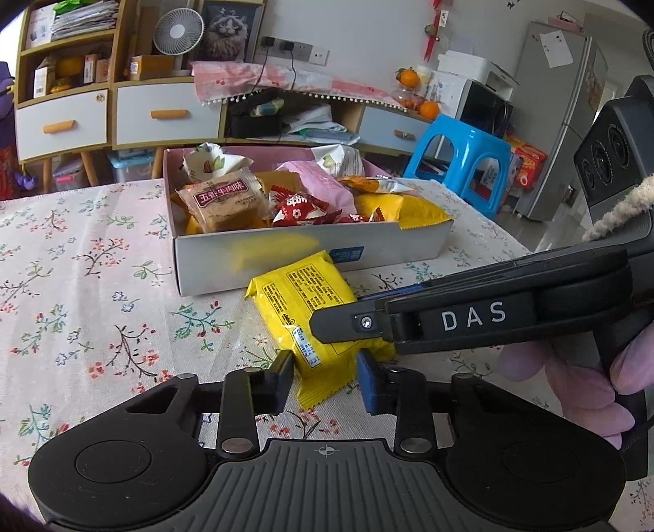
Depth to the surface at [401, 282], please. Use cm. That's 25.7cm.
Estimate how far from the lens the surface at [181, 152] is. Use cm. That's 28.5cm.
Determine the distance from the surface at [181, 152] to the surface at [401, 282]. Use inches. Looks like 10.5in.
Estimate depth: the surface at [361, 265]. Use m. That's 0.249m.
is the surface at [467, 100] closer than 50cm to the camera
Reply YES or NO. NO.
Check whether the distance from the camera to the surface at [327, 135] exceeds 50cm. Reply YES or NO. YES.
